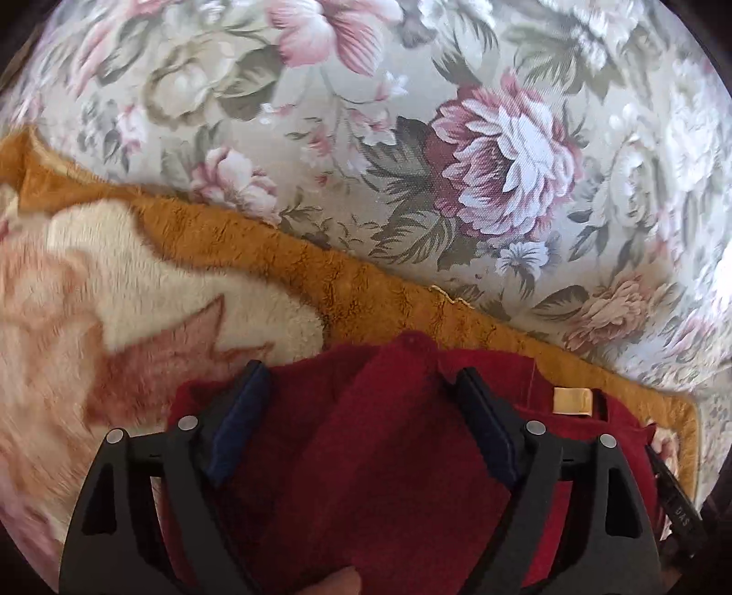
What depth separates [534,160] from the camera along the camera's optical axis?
0.109 m

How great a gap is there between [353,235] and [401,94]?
0.079 meters

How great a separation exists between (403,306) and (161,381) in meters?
0.123

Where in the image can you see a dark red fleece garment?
[389,439]

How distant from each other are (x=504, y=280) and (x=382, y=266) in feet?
0.245

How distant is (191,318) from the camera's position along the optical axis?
0.110 metres

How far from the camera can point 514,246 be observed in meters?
0.139

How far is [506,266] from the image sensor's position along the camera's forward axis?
148 millimetres

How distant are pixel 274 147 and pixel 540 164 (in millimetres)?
135

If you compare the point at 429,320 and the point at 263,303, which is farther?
the point at 429,320

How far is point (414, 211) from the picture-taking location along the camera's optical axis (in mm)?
137

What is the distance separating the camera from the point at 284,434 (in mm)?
97

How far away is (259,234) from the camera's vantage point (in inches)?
5.58

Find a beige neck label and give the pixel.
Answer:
(571, 401)

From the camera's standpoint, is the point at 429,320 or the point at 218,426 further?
the point at 429,320

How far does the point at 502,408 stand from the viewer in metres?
0.081

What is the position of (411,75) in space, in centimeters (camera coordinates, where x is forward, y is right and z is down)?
(9.6, 2.2, -10.1)

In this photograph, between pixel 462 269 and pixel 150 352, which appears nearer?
pixel 150 352

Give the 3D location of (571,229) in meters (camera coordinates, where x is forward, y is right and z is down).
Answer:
(0.125, 0.119, -0.040)

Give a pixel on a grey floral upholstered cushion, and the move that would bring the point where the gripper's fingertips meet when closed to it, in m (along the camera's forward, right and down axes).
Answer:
(457,151), offset (-0.016, 0.045, -0.104)
